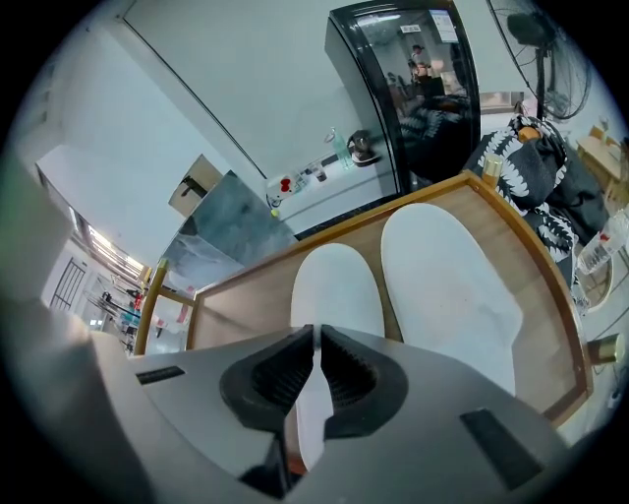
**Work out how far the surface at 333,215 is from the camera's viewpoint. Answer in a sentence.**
The range from the camera to the surface at 333,215 is 1.141 meters.

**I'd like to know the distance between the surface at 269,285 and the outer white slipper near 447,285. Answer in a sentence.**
The distance separating the surface at 269,285 and the outer white slipper near 447,285 is roughly 0.239 meters.

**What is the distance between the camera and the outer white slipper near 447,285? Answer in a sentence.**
The depth of the outer white slipper near 447,285 is 0.113 meters.

